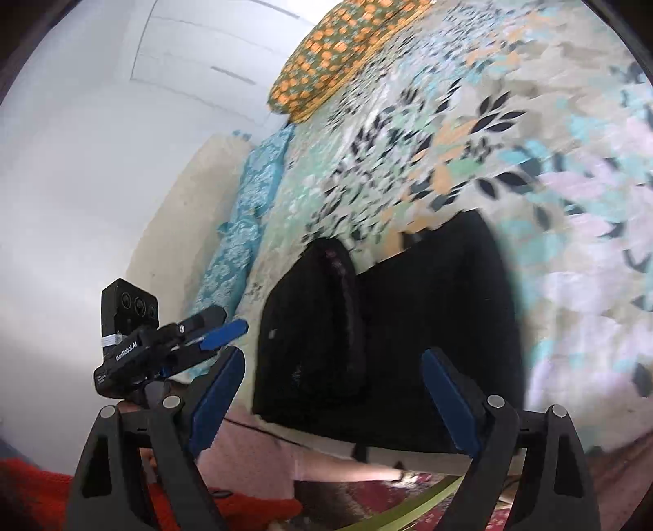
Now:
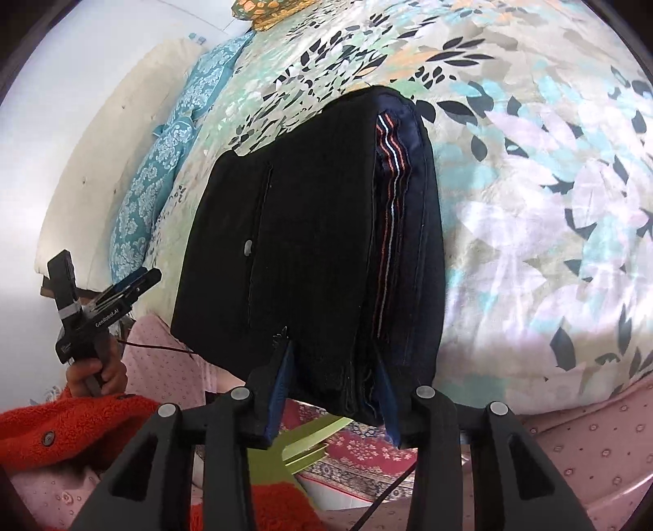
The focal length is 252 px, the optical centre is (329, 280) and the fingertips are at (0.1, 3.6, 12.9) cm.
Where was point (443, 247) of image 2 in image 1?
[527, 322]
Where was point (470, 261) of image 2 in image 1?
[557, 329]
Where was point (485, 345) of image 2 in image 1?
[578, 399]
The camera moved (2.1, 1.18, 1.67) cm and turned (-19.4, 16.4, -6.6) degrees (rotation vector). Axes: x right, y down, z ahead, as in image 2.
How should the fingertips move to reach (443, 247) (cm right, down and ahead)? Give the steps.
Match in image 1: (527, 322)
Lens distortion: too large to triangulate
Estimated depth: about 12.6 cm
Right of the camera: about 6.1 cm
Down from the camera: about -1.8 cm
Offset = (right, down, depth) - fingertips = (6.1, -1.8, 12.6) - (0.1, 3.6, 12.9) = (6.0, -5.4, -0.3) cm
Between the fingers? no
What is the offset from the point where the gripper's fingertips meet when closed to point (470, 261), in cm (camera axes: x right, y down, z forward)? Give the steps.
Match in image 1: (557, 329)
Lens distortion: too large to triangulate
Estimated depth: about 12.1 cm
Right of the camera: about 7.6 cm
Down from the camera: about -1.1 cm
Offset = (right, down, depth) - fingertips = (7.6, -1.1, 12.1) - (0.1, 3.6, 12.9) = (7.5, -4.7, -0.8) cm
Between the fingers? no
